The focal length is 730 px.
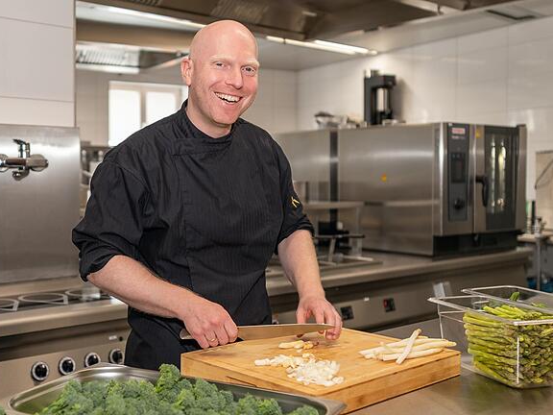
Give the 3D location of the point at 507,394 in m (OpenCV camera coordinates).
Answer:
(0.43, 0.35, 1.38)

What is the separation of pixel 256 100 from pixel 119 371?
544cm

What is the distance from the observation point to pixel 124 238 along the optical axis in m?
1.71

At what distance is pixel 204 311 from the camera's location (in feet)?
5.10

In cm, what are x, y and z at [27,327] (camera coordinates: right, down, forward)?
(-75, 36, 217)

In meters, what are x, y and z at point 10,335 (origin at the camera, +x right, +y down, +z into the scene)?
(-0.80, 0.39, 2.16)

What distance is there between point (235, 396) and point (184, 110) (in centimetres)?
89

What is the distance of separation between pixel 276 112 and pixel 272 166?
4.78 metres

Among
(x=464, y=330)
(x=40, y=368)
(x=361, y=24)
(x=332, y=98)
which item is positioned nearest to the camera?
(x=464, y=330)

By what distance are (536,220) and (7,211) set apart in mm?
3306

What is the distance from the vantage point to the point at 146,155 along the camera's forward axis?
1805 mm

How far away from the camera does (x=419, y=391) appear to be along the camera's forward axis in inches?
55.6

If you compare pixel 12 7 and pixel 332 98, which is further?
pixel 332 98

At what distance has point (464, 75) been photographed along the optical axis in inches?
208

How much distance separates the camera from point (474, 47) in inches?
205

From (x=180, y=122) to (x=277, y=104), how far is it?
4.91 m

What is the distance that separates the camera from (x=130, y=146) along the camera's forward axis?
181cm

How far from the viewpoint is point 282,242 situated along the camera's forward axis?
6.79 feet

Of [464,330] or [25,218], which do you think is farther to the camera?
[25,218]

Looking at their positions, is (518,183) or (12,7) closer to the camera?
(12,7)

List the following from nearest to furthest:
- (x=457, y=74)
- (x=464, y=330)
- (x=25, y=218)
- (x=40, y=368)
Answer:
(x=464, y=330)
(x=40, y=368)
(x=25, y=218)
(x=457, y=74)

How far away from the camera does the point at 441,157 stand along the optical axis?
3698 mm

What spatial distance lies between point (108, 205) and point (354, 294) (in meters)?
1.79
